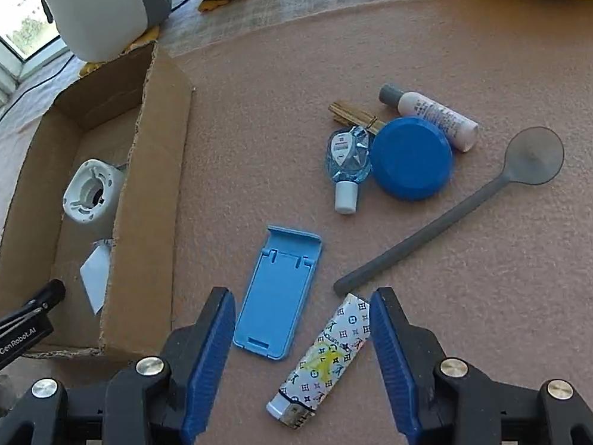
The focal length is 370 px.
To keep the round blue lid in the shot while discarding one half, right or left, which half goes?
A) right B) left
B) left
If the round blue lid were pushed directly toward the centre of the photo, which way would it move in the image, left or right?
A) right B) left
B) left
